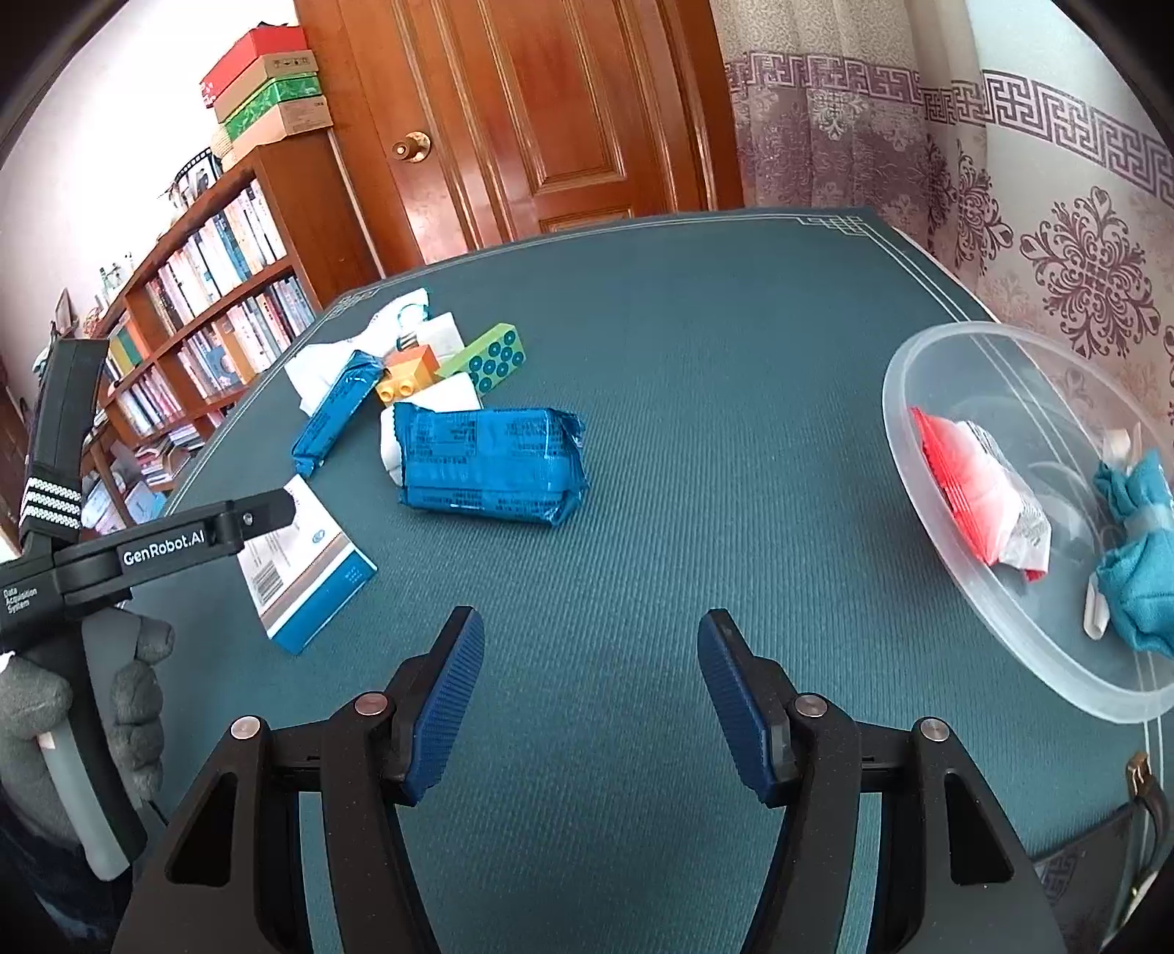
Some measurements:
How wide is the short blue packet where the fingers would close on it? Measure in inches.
~1.8 inches
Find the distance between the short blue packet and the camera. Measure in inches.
~7.5 inches
